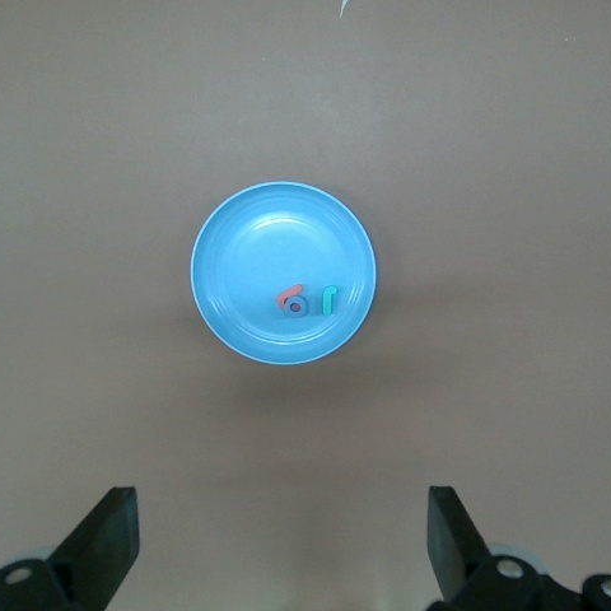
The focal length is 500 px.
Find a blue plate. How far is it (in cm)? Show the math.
Pixel: (281, 266)
Edge pixels: (191, 273), (374, 273)
Apparent size = 374 - 191 = 183 px
Actual size: about 19.5 cm
Depth = focal length * actual size / apparent size = 500 * 19.5 / 183 = 53.3 cm
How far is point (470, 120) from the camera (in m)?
0.516
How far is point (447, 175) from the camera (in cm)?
52.7
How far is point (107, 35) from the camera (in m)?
0.494
